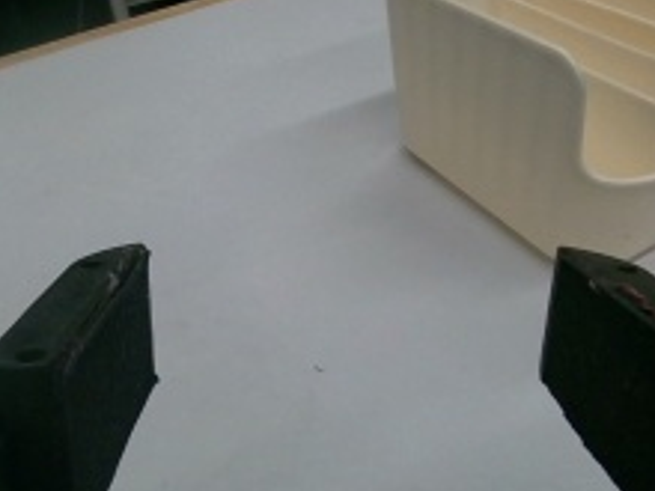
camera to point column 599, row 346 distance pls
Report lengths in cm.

That's 9.2 centimetres.

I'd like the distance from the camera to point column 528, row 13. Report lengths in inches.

Maybe 11.5 inches.

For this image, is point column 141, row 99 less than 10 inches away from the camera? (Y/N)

N

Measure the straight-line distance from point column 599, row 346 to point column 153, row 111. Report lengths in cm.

They're about 32.6 centimetres apart.

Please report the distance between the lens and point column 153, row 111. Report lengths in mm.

Looks like 372 millimetres.

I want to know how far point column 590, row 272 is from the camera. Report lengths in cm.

Approximately 9.5 centimetres.

